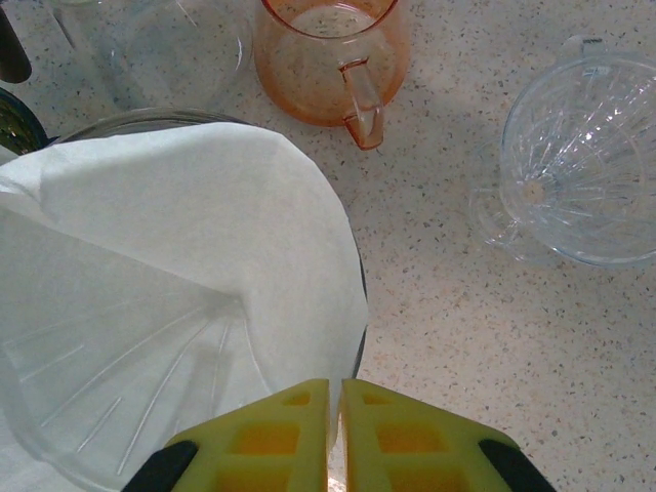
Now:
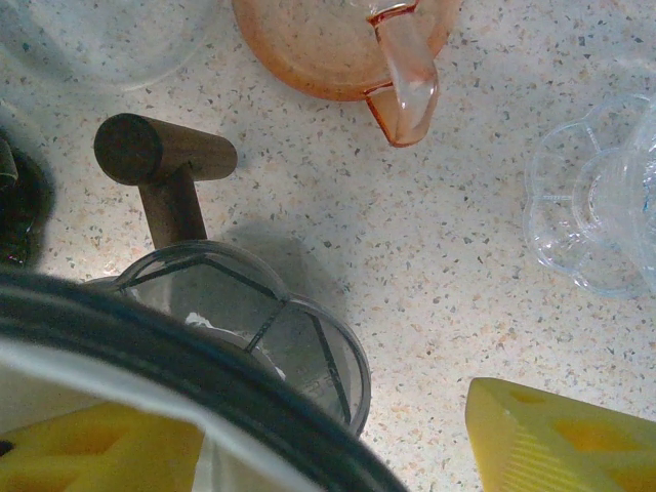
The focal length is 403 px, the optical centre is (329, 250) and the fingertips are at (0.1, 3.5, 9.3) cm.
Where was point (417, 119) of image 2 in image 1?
[370, 128]
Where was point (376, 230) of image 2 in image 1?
[358, 218]
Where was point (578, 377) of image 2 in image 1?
[521, 331]
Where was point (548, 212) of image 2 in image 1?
[486, 203]
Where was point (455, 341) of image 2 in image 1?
[421, 302]
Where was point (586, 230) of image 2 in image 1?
[514, 215]
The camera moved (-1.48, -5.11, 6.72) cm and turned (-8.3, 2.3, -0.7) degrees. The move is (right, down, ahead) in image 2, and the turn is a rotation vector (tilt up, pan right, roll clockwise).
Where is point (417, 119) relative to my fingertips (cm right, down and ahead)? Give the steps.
Same point in image 1: (370, 128)
Lens distortion: small
With the camera's turn undone = (370, 128) rotated by (8.3, -2.3, 0.7) degrees = (357, 62)
Shift in x = 357 − 417 = -60 px
Pixels from centre = 357 − 329 = 28 px
Depth = (focal length × move right − pixels from centre × move ahead) / shift = (403 × (-1.48) − 28 × 6.72) / (-60) = (-596.44 − 188.16) / (-60) = -784.6 / (-60) = 13.1 cm
Right of the camera = (x − centre x) × depth / focal length = (417 − 329) × 13.1 / 403 = 2.9 cm
Down from the camera = (y − centre y) × depth / focal length = (119 − 250) × 13.1 / 403 = -4.3 cm
From the fingertips = (right, down, depth) − fingertips = (2.9, -4.3, 13.1) − (0.1, 3.5, 9.3) = (2.8, -7.8, 3.8) cm
Between the fingers? no
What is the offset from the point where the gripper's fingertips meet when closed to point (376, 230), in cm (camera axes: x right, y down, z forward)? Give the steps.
Same point in image 1: (358, 218)
Lens distortion: small
With the camera's turn undone = (358, 218) rotated by (8.3, -2.3, 0.7) degrees = (343, 159)
Shift in y = 159 − 230 = -71 px
Pixels from centre = 159 − 250 = -91 px
Depth = (focal length × move down − pixels from centre × move ahead) / shift = (403 × (-5.11) − (-91) × 6.72) / (-71) = (-2059.33 − (-611.52)) / (-71) = -1447.81 / (-71) = 20.4 cm
Right of the camera = (x − centre x) × depth / focal length = (376 − 329) × 20.4 / 403 = 2.4 cm
Down from the camera = (y − centre y) × depth / focal length = (230 − 250) × 20.4 / 403 = -1.0 cm
From the fingertips = (right, down, depth) − fingertips = (2.4, -1.0, 20.4) − (0.1, 3.5, 9.3) = (2.3, -4.5, 11.1) cm
Between the fingers? no
